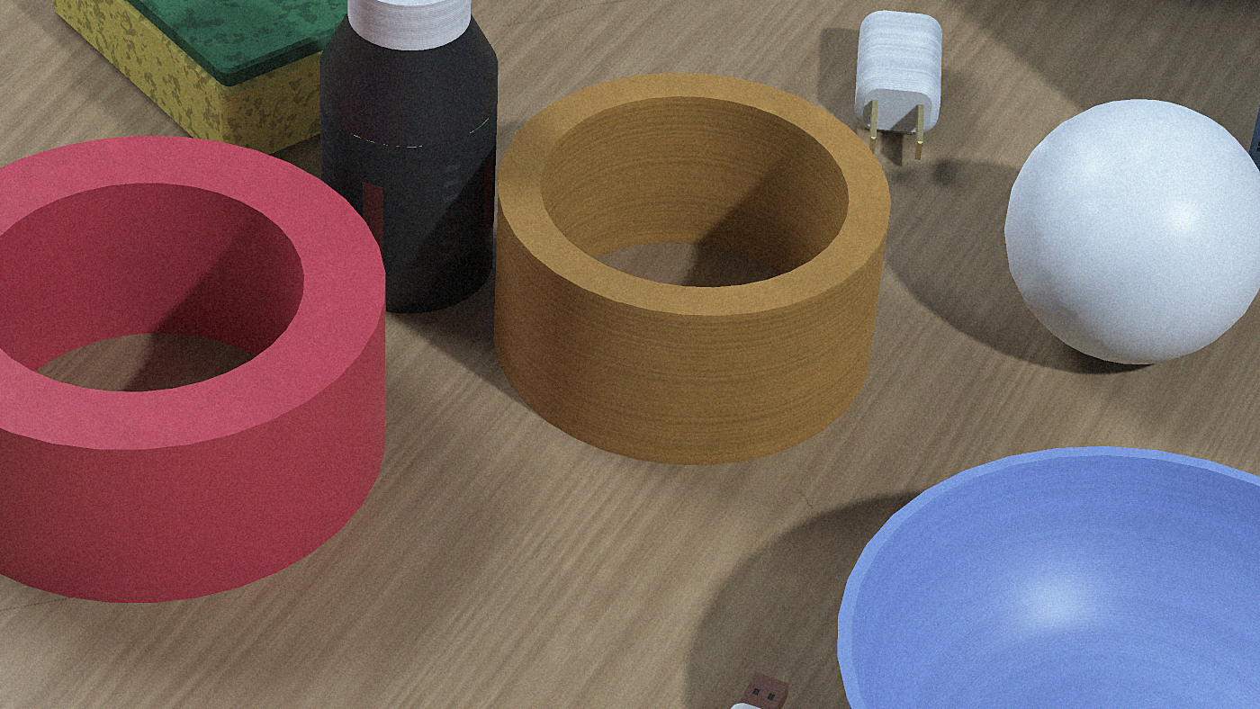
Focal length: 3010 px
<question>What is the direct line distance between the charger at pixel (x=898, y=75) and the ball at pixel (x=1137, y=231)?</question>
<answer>Roughly 12.4 cm in a straight line.</answer>
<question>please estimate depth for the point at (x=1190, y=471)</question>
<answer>It's roughly 68.4 cm from the lens.</answer>
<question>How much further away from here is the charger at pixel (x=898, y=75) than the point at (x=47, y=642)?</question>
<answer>The charger at pixel (x=898, y=75) sits 15.1 cm further back.</answer>
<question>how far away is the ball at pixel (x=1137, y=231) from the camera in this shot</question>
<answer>The ball at pixel (x=1137, y=231) sits about 72.7 cm away.</answer>
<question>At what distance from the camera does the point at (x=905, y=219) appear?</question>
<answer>It's 81.2 cm away.</answer>
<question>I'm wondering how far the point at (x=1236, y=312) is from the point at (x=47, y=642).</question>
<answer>I'd say 29.8 cm.</answer>
